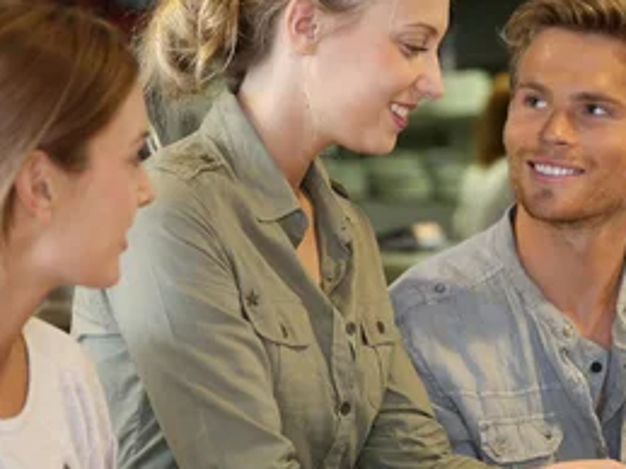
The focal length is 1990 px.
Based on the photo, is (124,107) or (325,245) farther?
(325,245)

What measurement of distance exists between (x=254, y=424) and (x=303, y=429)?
179 millimetres

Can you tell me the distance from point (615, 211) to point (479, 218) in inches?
176

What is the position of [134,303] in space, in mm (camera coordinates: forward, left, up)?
(2252, 201, -77)

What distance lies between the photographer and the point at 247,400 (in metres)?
2.21

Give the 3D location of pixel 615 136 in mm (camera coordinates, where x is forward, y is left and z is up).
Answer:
(2871, -438, 142)

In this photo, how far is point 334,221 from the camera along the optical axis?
2523mm

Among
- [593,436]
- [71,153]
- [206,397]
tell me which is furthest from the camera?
[593,436]

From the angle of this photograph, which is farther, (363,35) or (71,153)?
(363,35)

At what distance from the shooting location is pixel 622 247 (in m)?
2.94

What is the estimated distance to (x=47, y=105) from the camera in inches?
70.9

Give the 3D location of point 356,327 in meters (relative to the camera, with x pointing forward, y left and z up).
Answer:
(2.48, -0.05, -0.12)

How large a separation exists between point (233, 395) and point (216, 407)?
0.02 m

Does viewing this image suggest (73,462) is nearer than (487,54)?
Yes

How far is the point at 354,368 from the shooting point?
2.44 meters

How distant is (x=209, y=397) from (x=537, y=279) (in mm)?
831

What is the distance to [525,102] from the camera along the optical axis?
289 cm

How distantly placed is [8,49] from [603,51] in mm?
1295

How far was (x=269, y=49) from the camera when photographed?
2433 mm

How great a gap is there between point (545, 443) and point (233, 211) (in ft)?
2.17

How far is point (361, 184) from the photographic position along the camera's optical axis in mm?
9184

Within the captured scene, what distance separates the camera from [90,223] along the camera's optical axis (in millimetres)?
1849

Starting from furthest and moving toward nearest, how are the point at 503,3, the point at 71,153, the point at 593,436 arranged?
the point at 503,3 → the point at 593,436 → the point at 71,153
